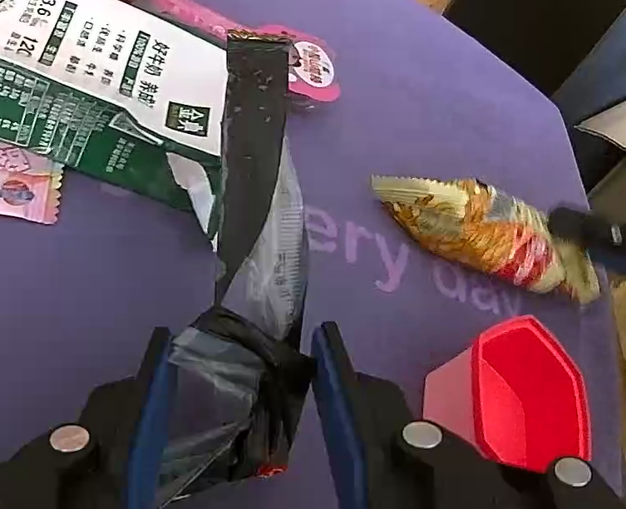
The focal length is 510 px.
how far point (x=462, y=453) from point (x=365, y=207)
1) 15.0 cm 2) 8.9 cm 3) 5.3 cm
1) 15.0 cm
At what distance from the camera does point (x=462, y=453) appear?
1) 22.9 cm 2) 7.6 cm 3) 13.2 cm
2) 7.6 cm
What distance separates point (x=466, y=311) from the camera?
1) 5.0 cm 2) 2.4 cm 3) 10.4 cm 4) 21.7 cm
4) 21.7 cm
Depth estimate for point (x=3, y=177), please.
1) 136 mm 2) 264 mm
1) 136 mm
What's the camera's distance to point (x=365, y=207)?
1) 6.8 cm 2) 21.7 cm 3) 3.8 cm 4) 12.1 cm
2) 21.7 cm
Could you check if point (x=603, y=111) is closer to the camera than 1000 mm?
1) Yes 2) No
1) Yes
